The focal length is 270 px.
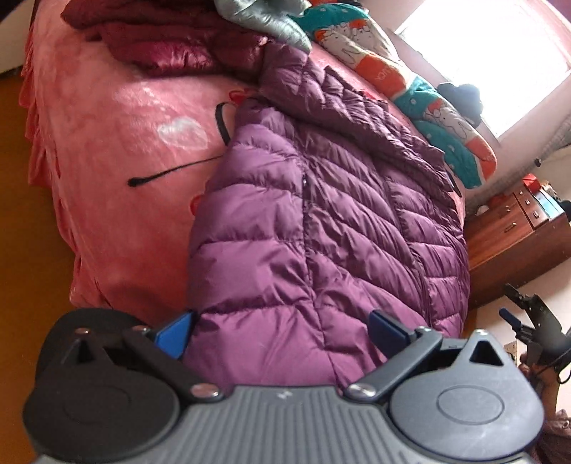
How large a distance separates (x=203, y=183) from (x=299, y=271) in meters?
0.110

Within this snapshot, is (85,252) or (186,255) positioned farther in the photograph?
(85,252)

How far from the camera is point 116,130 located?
20.5 centimetres

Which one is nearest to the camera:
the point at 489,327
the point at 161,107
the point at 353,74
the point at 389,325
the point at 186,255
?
the point at 389,325

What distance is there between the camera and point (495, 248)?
1.253 m

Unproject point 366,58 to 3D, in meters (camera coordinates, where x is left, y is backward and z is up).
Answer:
(-0.329, -0.834, 0.767)

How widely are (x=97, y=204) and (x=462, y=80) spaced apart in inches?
102.59

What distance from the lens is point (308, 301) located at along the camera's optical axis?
0.169m

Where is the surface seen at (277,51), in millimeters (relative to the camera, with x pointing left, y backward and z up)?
(12, -351, 327)

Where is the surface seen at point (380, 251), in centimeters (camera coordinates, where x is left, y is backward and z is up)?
(-9.6, -25.6, -0.2)

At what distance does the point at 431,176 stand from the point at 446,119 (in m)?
0.672

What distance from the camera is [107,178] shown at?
7.68 inches

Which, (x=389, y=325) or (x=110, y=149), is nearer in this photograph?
(x=389, y=325)

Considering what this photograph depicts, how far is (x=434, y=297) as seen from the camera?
266mm

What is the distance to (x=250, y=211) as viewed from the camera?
191mm

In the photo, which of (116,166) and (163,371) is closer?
(163,371)

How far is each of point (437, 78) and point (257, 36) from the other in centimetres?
221.7

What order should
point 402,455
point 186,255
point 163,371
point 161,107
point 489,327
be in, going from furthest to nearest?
point 489,327 → point 161,107 → point 186,255 → point 163,371 → point 402,455

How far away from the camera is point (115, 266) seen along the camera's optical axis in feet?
0.645

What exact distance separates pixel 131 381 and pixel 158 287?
13.9 centimetres

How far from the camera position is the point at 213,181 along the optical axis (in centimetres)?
20.9

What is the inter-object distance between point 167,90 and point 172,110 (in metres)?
0.046

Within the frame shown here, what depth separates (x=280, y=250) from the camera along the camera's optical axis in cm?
18.5
